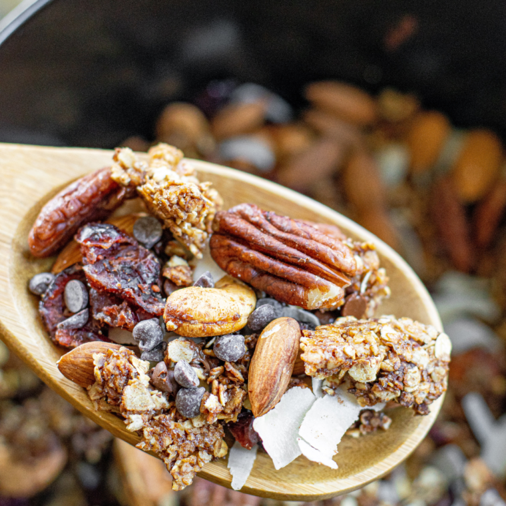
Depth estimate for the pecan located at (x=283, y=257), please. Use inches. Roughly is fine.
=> Estimated at 5 in.
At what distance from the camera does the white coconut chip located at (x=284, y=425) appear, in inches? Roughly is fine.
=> I'd say 5 in.
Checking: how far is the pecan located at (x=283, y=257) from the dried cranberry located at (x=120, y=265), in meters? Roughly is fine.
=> About 0.04 m, straight-line.
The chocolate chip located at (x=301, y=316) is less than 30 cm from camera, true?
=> yes
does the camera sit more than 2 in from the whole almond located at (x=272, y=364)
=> yes
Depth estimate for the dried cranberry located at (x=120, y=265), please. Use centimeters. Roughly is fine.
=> The camera is 13 cm from the dried cranberry located at (x=120, y=265).
